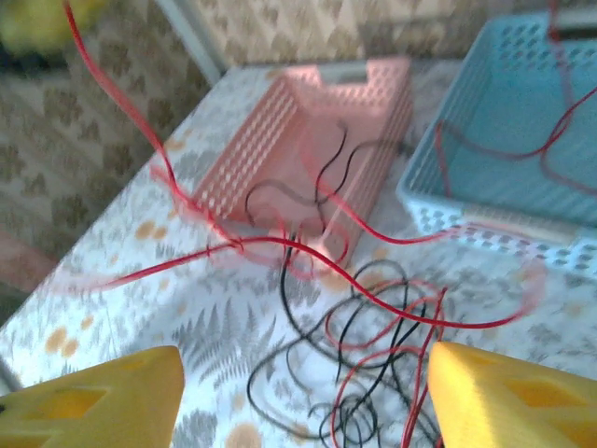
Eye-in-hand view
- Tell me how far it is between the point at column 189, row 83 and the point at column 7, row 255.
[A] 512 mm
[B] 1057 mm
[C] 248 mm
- [A] 512 mm
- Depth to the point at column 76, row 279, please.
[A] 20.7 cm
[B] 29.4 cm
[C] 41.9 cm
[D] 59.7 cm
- [D] 59.7 cm
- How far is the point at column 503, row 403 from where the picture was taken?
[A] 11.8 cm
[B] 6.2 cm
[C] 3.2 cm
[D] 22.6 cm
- [B] 6.2 cm
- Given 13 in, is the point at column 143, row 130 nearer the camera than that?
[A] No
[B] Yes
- [A] No
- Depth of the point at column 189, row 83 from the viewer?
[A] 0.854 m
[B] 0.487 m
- [A] 0.854 m
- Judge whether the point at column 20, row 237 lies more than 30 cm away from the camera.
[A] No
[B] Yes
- [B] Yes
